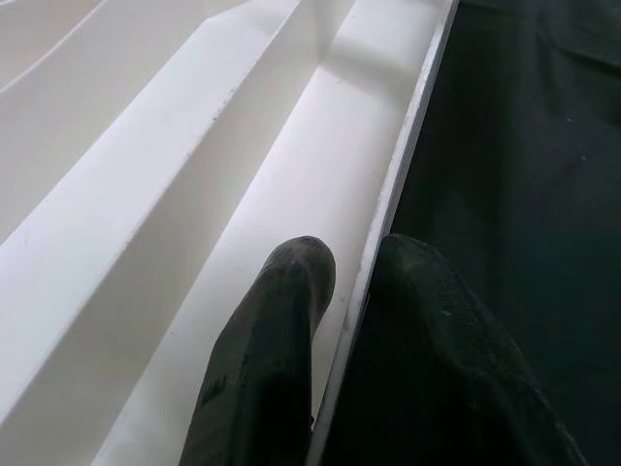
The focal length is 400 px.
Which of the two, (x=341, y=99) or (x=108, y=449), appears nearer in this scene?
(x=108, y=449)

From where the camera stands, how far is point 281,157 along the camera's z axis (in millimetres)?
175

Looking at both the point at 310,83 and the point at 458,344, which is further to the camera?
the point at 310,83

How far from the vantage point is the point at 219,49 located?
221mm

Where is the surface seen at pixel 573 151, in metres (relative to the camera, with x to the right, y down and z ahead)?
(0.119, -0.037, 0.183)

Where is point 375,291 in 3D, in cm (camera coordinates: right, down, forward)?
(1.2, 1.2, 8.0)

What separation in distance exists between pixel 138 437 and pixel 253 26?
0.213m

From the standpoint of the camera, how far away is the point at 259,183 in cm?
17.0

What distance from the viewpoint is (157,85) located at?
20.8 cm

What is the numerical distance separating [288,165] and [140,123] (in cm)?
8.0

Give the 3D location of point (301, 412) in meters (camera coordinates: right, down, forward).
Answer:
(-0.002, 0.029, 0.062)

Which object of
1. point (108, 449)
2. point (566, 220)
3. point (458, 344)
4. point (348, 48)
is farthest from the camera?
point (348, 48)

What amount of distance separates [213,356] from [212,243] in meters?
0.085

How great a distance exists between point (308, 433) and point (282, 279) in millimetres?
27

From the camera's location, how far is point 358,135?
18.4 centimetres

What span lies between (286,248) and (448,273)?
37 mm

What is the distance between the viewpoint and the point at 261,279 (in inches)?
3.33

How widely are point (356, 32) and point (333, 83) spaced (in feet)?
0.146

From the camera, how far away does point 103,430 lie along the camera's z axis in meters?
0.111

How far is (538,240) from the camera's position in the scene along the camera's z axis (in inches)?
6.17

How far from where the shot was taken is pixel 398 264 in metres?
0.077

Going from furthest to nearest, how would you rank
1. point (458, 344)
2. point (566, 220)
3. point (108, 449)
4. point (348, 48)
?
1. point (348, 48)
2. point (566, 220)
3. point (108, 449)
4. point (458, 344)

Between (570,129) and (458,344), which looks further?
(570,129)
